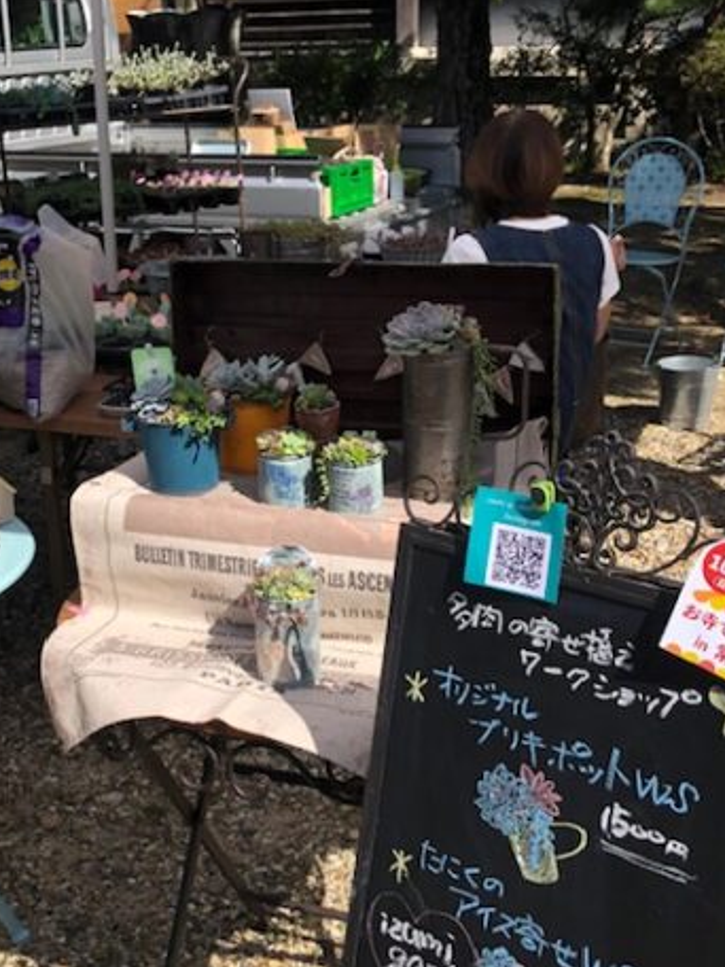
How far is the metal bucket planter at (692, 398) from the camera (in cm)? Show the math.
Edge pixels: (688, 354), (689, 432)
Physical size: about 33.1 cm
Size in pixels = sqrt((689 - 688)^2 + (432 - 354)^2) = 78 px
Focal length: about 1280 px
Distance = focal length * physical size / size in pixels = 1280 * 33.1 / 78 = 543.2 cm
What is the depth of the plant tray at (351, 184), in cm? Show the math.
Edge pixels: (346, 158), (346, 217)
Physical size: about 25.0 cm
Size in pixels = 217 - 158 = 59 px
Distance = focal length * physical size / size in pixels = 1280 * 25.0 / 59 = 542.4 cm
